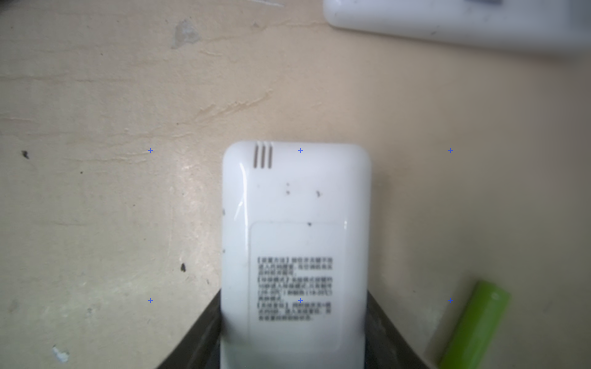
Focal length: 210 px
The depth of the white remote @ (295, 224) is 7 cm.
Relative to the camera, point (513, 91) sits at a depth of 11 cm.
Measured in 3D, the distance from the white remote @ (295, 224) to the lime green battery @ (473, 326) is 9 cm.
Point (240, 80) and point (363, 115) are 7 cm apart.
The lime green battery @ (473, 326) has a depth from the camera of 9 cm.
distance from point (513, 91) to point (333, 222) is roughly 12 cm
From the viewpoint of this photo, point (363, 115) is 11 cm away.
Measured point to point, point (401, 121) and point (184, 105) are 12 cm apart.
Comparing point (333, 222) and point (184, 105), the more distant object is point (184, 105).
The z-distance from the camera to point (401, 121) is 11 cm.
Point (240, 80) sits 12 cm from the camera.
